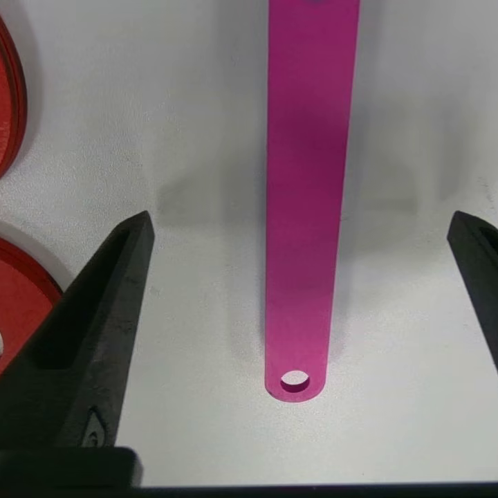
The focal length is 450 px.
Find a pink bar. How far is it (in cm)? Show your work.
Pixel: (303, 207)
Opposite edges: (266, 199), (342, 201)
Span in pixels = √((342 − 266)² + (201 − 199)²) = 76 px
Real span ≈ 2.0 cm
Depth = focal length × real span ÷ span in pixels = 450 × 2.0 ÷ 76 = 11.8 cm
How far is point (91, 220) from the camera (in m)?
0.131
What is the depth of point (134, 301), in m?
0.104
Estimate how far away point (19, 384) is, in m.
0.071
